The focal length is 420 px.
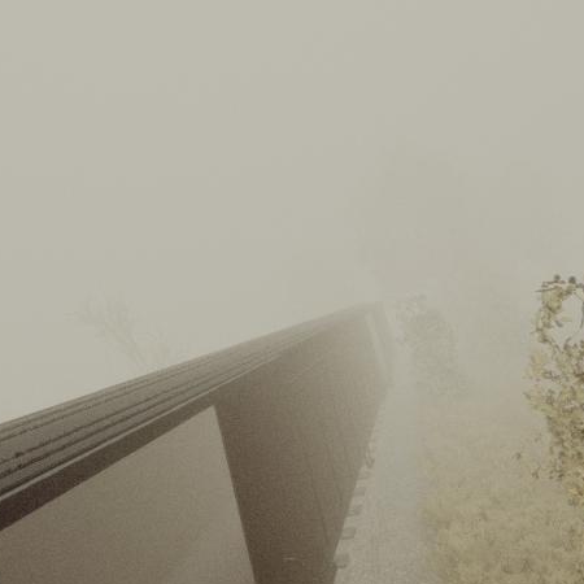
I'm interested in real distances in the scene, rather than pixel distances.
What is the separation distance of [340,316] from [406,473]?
604 cm

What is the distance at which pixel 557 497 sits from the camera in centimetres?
964

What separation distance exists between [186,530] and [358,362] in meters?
7.59

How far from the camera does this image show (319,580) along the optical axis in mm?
6767

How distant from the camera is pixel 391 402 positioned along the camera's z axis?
21001 millimetres

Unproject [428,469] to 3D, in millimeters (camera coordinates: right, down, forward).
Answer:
(4311, 5500, 13221)

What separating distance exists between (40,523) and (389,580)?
6.43 meters

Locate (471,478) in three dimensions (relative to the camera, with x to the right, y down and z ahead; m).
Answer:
(5.07, 5.20, 11.84)

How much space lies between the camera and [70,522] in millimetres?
6923

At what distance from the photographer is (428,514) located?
10.7 meters

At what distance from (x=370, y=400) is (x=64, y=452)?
12.8 metres

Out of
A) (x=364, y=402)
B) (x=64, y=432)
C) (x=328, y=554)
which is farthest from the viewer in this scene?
(x=364, y=402)

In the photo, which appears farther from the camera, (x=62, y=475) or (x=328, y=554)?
(x=328, y=554)

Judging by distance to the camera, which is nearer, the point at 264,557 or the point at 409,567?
the point at 264,557

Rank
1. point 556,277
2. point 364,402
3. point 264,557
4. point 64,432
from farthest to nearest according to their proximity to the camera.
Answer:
point 364,402 > point 264,557 > point 556,277 > point 64,432

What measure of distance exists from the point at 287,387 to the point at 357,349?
8.02m

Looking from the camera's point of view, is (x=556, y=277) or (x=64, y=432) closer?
(x=64, y=432)

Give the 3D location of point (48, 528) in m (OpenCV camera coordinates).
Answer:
(-3.56, 3.46, 6.61)

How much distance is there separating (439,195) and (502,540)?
3132 cm

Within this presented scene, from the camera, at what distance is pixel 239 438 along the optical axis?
18.2ft

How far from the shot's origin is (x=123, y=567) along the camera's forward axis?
302 inches

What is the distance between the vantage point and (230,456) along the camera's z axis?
17.2ft
